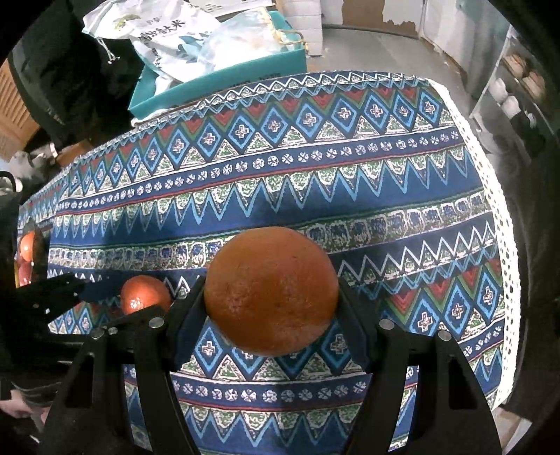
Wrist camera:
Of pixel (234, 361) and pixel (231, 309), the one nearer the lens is pixel (231, 309).
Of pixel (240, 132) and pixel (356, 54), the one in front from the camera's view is pixel (240, 132).
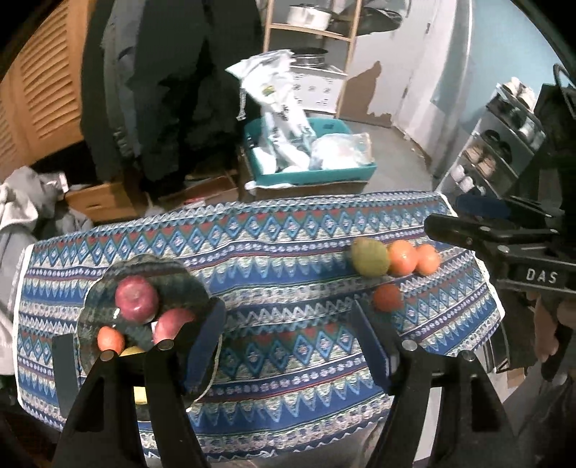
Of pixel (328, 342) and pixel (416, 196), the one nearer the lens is pixel (328, 342).
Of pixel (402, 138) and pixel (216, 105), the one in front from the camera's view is pixel (216, 105).
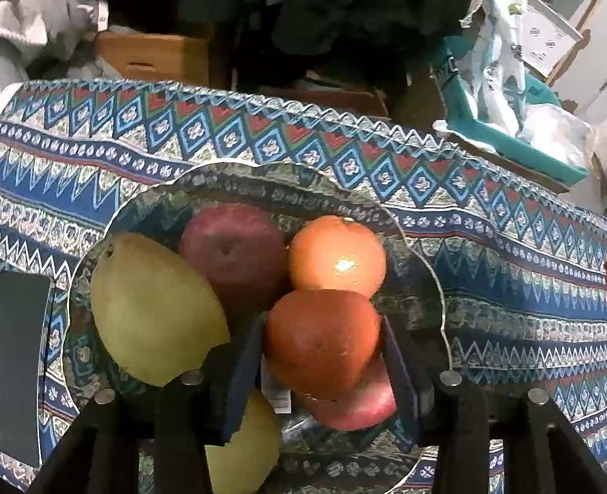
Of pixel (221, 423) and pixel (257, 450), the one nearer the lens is pixel (221, 423).
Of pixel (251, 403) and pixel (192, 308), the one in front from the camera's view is pixel (192, 308).
